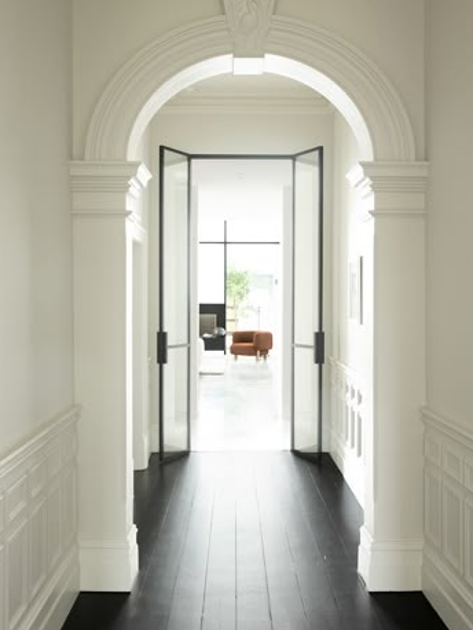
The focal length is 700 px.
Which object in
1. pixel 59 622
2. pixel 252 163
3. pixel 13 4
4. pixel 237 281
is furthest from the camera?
pixel 237 281

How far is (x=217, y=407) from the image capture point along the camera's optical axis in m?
10.1

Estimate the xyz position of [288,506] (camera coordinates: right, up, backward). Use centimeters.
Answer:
(38, -141, -515)

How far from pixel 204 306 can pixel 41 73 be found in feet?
49.8

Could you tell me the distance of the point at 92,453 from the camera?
3.67 meters

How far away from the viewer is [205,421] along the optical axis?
8904 millimetres

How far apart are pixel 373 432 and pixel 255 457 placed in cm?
327

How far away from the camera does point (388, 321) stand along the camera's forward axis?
3641 mm

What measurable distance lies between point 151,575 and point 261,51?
2.89 metres

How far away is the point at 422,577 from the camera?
3619 millimetres

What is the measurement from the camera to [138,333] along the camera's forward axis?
607 cm

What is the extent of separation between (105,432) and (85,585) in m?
0.79

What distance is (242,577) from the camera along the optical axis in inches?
152

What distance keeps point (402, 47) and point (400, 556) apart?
2676 mm

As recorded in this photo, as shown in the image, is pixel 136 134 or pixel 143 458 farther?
pixel 143 458

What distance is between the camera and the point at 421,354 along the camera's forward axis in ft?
12.0

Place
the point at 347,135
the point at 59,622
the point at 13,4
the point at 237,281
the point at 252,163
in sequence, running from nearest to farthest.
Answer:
1. the point at 13,4
2. the point at 59,622
3. the point at 347,135
4. the point at 252,163
5. the point at 237,281

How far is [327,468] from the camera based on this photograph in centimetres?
636

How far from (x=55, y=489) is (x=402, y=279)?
2.00 meters

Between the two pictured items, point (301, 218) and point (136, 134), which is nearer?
point (136, 134)

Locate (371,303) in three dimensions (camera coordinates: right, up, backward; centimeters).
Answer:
(72, 6, -368)

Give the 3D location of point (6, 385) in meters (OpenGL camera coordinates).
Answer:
(-0.82, -0.25, -2.52)

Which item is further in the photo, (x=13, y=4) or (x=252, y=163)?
(x=252, y=163)
